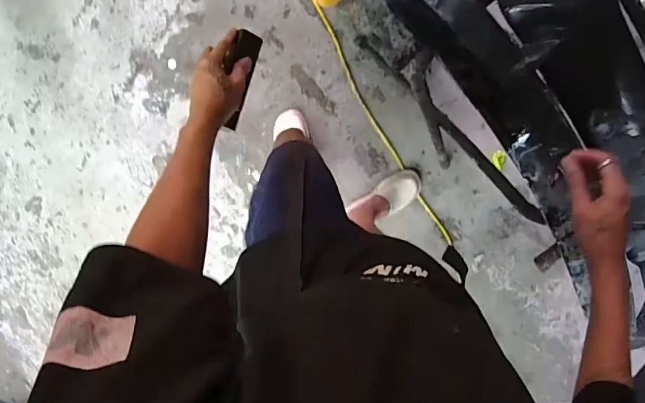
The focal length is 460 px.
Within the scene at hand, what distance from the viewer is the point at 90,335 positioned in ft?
0.93

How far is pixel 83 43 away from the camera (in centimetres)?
129.2

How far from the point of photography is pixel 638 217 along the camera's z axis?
0.57 metres

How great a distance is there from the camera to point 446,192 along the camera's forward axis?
1.42m

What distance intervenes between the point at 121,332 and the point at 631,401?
1.592 feet

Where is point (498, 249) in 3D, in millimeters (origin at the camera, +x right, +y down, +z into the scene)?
(603, 164, 1468)

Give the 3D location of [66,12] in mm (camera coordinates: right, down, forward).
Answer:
(-855, -640, 1258)

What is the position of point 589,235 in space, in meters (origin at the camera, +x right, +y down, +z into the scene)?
(0.280, 0.035, 0.416)

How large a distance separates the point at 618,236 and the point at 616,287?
0.174ft

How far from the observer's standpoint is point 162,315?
12.62 inches

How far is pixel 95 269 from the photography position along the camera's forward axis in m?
0.35

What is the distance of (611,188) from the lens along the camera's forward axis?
0.41m

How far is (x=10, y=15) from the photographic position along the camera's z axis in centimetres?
125.4

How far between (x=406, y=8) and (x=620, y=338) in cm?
47.8

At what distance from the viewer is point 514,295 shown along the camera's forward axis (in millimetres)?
1522
